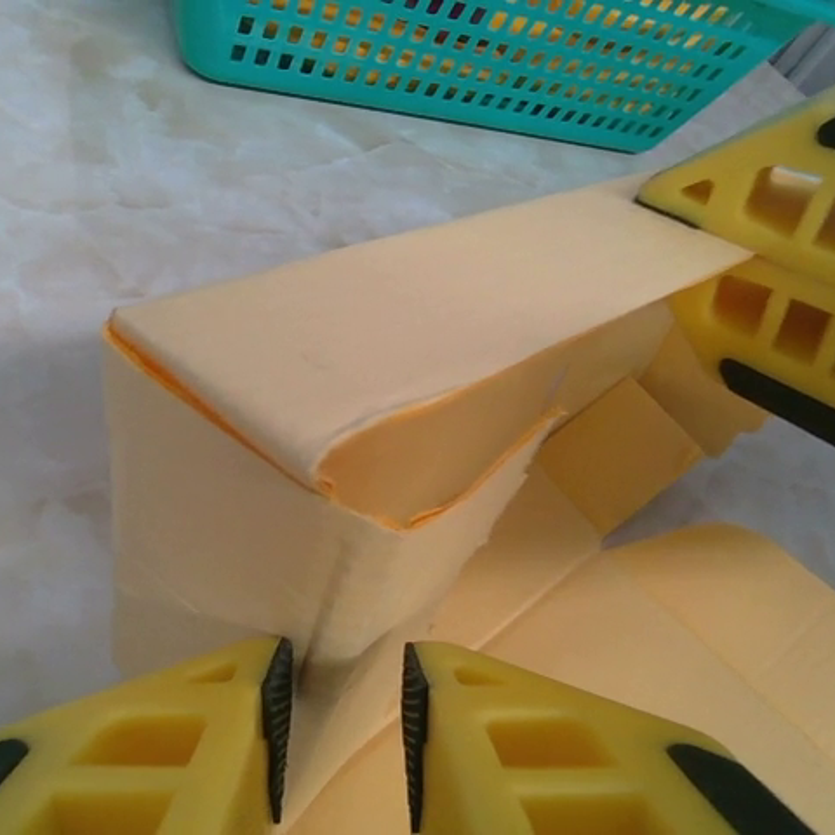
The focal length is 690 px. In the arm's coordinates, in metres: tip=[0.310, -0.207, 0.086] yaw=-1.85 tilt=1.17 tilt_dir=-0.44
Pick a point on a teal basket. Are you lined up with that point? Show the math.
Teal basket: at (609, 73)
Spot straight below the gripper: (347, 673)
Offset right in the image: about 0.141 m
Offset up in the image: about 0.315 m
Image right, in the arm's axes = (cos(yaw), sin(yaw)) = (cos(-1.85), sin(-1.85)) = (-0.276, -0.961)
Image up, in the arm's axes = (-sin(yaw), cos(yaw)) = (0.961, -0.276)
Move = offset right * image right + offset up * image up = 0.141 * (-0.276, -0.961) + 0.315 * (0.961, -0.276) = (0.264, -0.222) m
New position = tip + move = (0.310, -0.207) + (0.264, -0.222) = (0.574, -0.429) m
Length of the move = sqrt(0.264^2 + (-0.222)^2) = 0.345 m
Lined up (within 0.02 m)? 0.345 >= 0.02, so no
